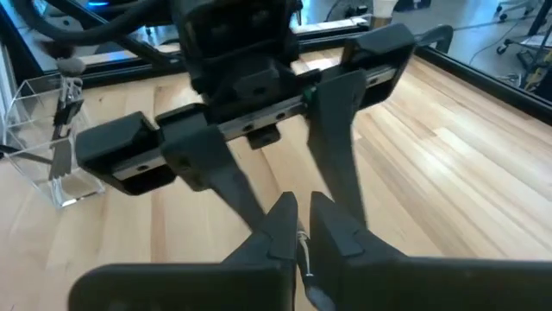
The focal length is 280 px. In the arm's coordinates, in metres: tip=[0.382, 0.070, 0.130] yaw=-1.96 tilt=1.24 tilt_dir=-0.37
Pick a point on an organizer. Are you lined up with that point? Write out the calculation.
Organizer: at (52, 164)
Where the gripper would land if lowered straight down: below the picture
Error right in the picture ≈ -0.253 m
Error up in the picture ≈ 0.150 m
Picture right, in the arm's axes = (cos(yaw), sin(yaw)) = (cos(-1.96), sin(-1.96)) = (-0.379, -0.925)
Picture up, in the arm's axes = (-sin(yaw), cos(yaw)) = (0.925, -0.379)
Move = error right · picture right + error up · picture up = -0.253 · (-0.379, -0.925) + 0.150 · (0.925, -0.379) = (0.235, 0.177) m
New position = tip + move = (0.382, 0.070) + (0.235, 0.177) = (0.617, 0.247) m
Length of the move = √(0.235² + 0.177²) = 0.294 m
Lined up (within 0.02 m)? 0.294 ≥ 0.02, so no
